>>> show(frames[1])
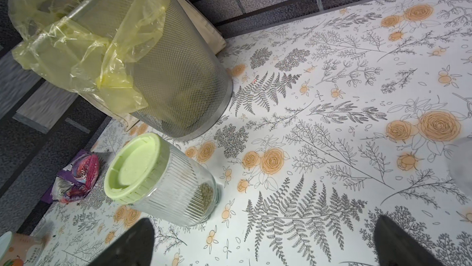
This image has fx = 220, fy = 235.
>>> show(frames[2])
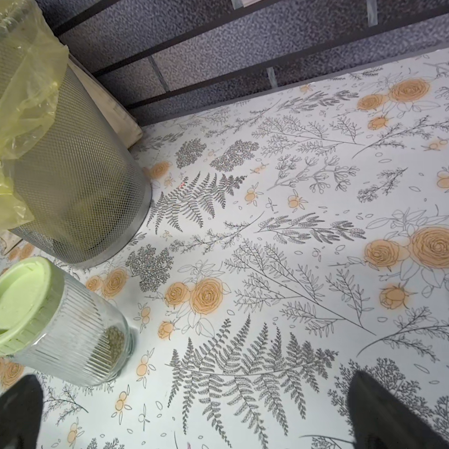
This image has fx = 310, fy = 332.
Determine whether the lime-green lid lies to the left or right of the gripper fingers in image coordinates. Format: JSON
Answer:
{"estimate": "left"}
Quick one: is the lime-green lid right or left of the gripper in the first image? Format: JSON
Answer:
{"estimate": "left"}
